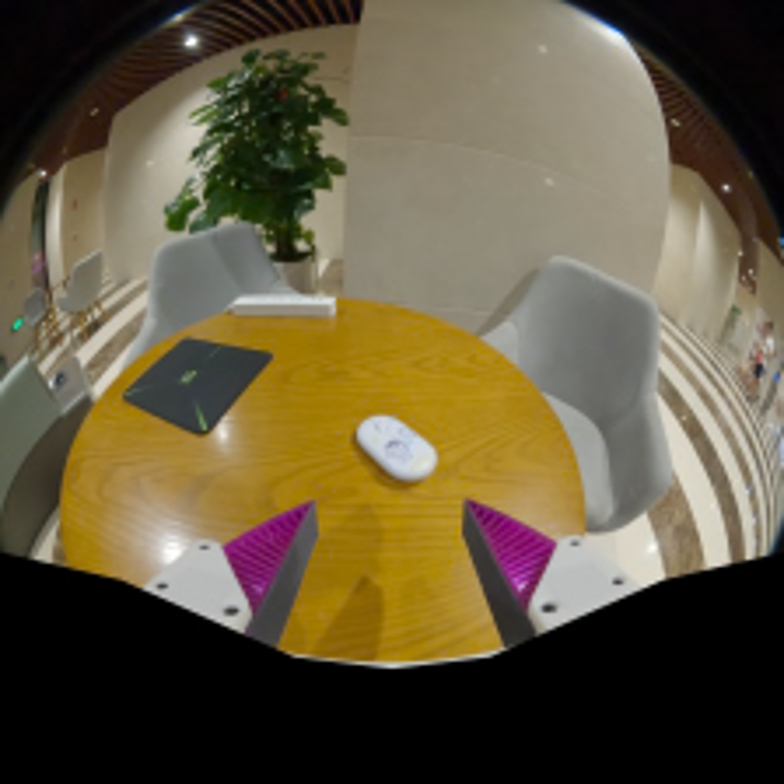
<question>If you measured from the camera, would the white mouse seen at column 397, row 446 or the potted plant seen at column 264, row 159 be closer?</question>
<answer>That's the white mouse.</answer>
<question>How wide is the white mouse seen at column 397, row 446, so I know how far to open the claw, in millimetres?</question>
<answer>Approximately 57 millimetres.</answer>
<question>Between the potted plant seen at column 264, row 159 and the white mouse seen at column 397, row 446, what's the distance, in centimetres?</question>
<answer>Estimated: 146.8 centimetres.</answer>
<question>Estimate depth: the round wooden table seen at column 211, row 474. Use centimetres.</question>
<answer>Maybe 30.7 centimetres.</answer>
